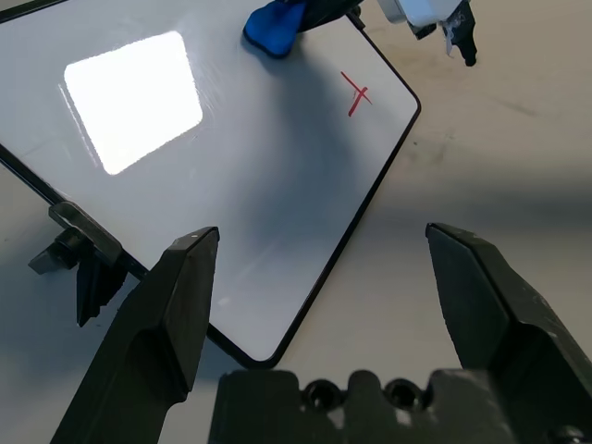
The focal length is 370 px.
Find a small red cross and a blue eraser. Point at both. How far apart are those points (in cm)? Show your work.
Small red cross: at (361, 92), depth ≈ 31.3 cm
Blue eraser: at (272, 27), depth ≈ 26.2 cm
Offset in the image plane ≈ 7.8 cm
Depth offset = 31.3 - 26.2 = 5.1 cm
Straight-line distance = √(offset in the image plane² + depth offset²) = √(7.8² + 5.1²) = 9.3 cm
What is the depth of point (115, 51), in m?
0.204
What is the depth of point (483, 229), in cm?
25.2
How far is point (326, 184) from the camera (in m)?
0.257
